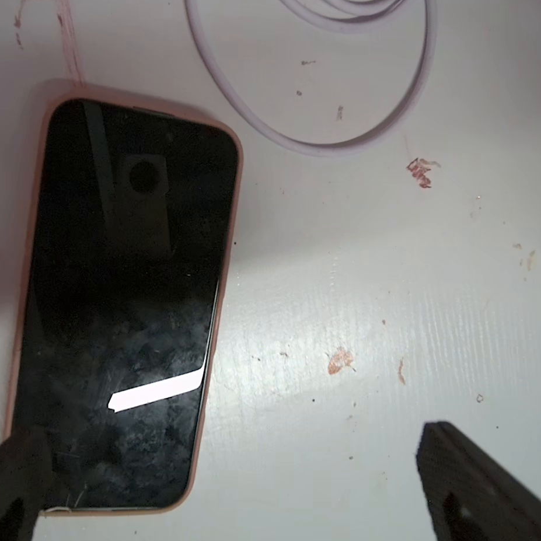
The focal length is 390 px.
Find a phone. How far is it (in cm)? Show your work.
Pixel: (125, 297)
Opposite edges: (95, 514), (147, 102)
Size in the image = sqrt((147 - 95)^2 + (514 - 102)^2) = 415 px
Physical size ≈ 15.6 cm
Distance from the camera = focal length * physical size / size in the image = 390 * 15.6 / 415 = 14.7 cm
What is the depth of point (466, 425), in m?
0.21
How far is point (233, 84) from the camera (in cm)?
16.5
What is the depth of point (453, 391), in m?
0.20
